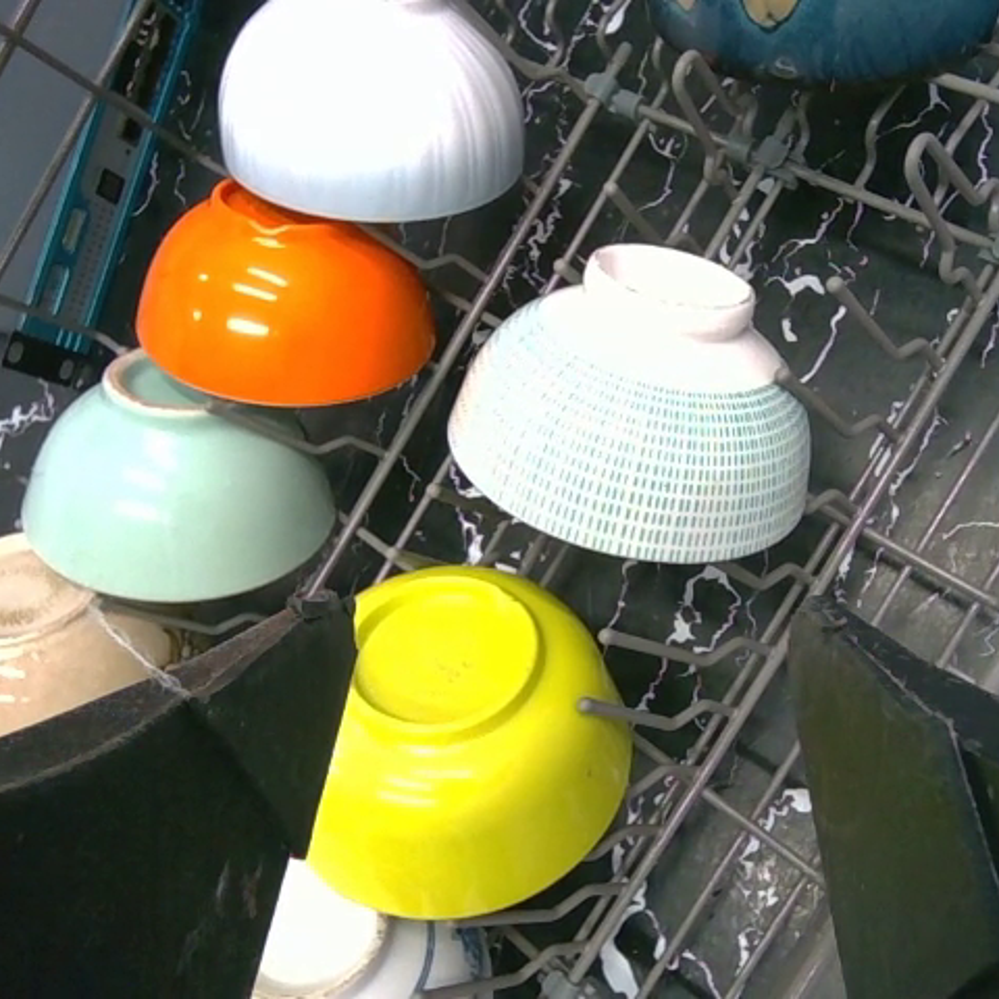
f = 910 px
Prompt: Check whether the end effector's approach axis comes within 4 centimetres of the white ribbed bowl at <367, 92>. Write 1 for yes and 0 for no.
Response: 0

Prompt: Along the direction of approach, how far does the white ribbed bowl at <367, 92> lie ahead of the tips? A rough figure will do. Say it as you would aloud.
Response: Twenty-three centimetres

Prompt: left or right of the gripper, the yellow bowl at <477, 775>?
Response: Left

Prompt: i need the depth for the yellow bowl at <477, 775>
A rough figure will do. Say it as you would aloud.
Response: Twenty-four centimetres

